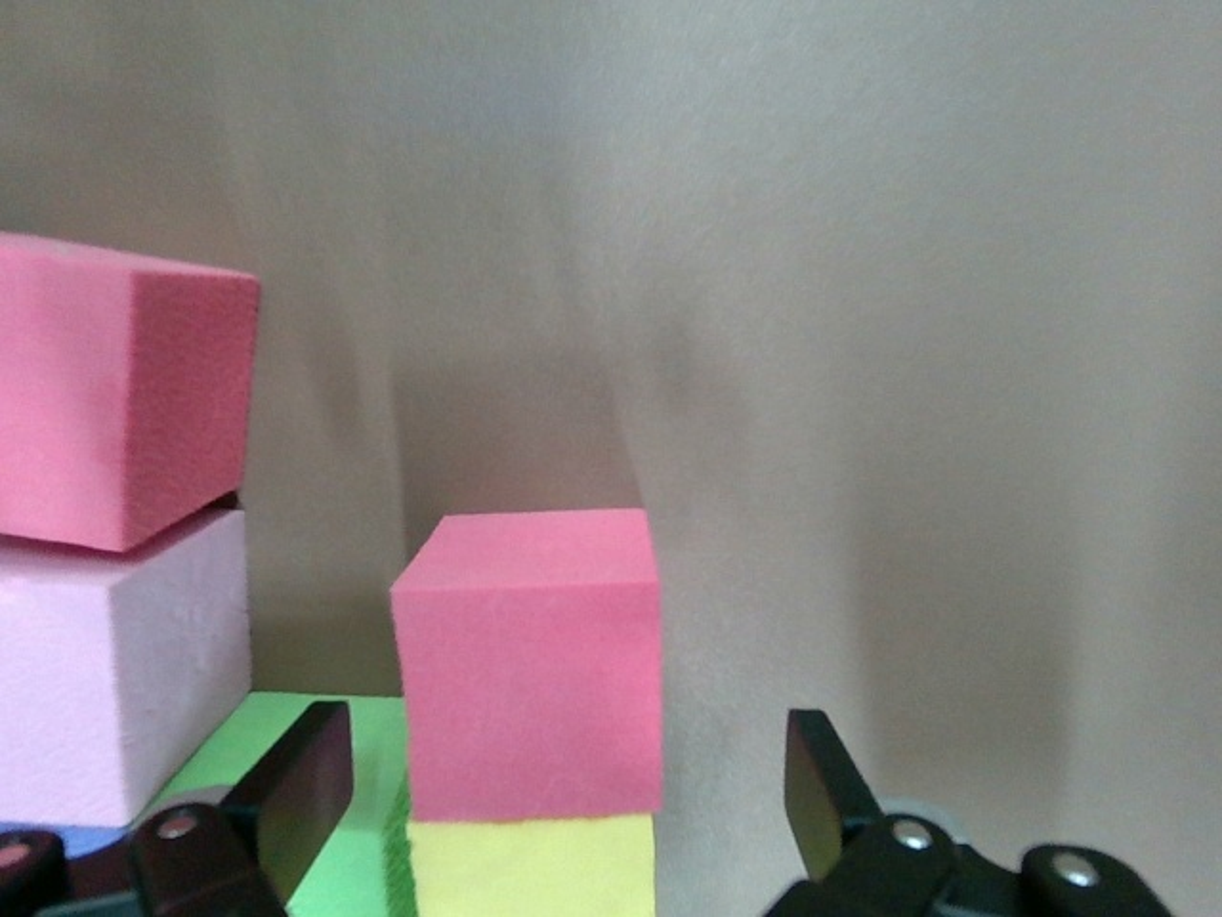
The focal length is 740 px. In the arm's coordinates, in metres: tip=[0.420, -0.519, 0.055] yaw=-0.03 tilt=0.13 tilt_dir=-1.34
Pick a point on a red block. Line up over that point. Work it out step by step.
Red block: pixel (533, 658)
Going straight down, the gripper lands at: (571, 733)
Gap right in the image: about -0.008 m
Gap up in the image: about 0.019 m
Image right, in the arm's axes = (cos(yaw), sin(yaw)) = (cos(-0.03), sin(-0.03)) = (1.000, -0.030)
Image up, in the arm's axes = (-sin(yaw), cos(yaw)) = (0.030, 1.000)
Move = gap right * image right + gap up * image up = -0.008 * (1.000, -0.030) + 0.019 * (0.030, 1.000) = (-0.007, 0.019) m
Goal = tip + move = (0.420, -0.519) + (-0.007, 0.019) = (0.413, -0.500) m
Distance to move = sqrt((-0.007)^2 + 0.019^2) = 0.02025 m
Lined up before moving (within 0.02 m)? 0.02025 >= 0.02, so no
